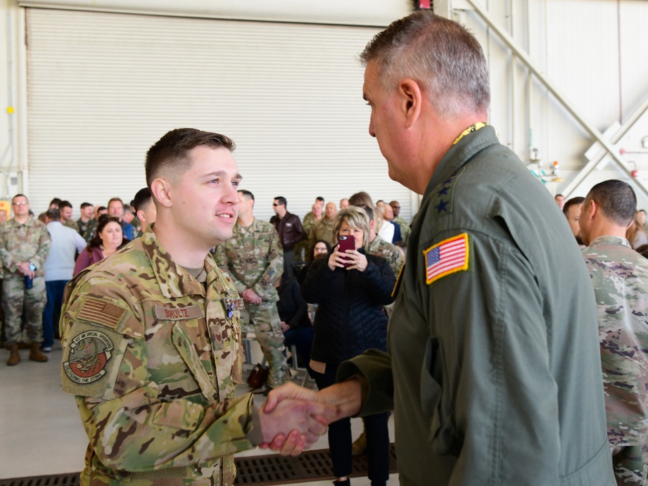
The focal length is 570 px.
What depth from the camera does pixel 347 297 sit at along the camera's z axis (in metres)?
3.40

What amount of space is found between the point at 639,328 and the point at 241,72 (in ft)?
31.6

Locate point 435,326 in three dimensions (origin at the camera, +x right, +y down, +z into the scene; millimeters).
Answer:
(208, 156, 1071)

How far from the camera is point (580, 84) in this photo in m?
12.2

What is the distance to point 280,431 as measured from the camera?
5.32 feet

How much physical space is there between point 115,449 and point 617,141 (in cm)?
1295

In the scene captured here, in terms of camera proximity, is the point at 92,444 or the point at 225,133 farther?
the point at 225,133

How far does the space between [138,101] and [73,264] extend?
4.26 meters

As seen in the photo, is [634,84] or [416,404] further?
[634,84]

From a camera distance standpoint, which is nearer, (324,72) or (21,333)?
(21,333)

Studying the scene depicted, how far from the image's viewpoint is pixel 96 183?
10501mm

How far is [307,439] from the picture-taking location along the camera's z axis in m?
1.68

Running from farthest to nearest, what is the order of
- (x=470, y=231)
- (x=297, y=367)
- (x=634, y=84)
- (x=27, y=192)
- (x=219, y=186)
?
(x=634, y=84), (x=27, y=192), (x=297, y=367), (x=219, y=186), (x=470, y=231)

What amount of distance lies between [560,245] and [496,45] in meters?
11.9

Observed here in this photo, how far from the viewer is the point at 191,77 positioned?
10.8m

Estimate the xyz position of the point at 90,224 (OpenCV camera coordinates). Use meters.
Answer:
(-3.77, -0.30, 9.19)

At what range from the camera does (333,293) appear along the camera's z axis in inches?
135

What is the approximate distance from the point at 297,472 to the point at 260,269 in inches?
91.1

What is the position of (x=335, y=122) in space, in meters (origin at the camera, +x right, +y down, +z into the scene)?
(0.24, -2.45, 11.59)

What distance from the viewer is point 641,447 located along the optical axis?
271cm

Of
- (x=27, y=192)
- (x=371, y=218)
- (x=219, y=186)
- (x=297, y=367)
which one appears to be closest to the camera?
(x=219, y=186)

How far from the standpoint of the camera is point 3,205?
9.46 meters

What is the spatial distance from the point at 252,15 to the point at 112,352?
10491 mm
